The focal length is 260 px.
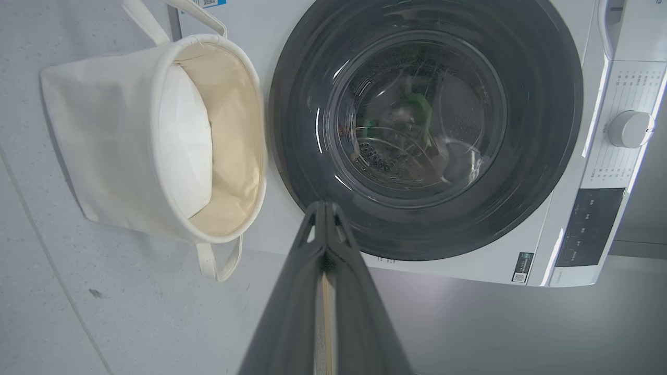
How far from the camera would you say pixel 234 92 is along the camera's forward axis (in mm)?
346

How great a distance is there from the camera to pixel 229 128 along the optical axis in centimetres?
37.6

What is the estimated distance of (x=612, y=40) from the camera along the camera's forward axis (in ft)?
1.19
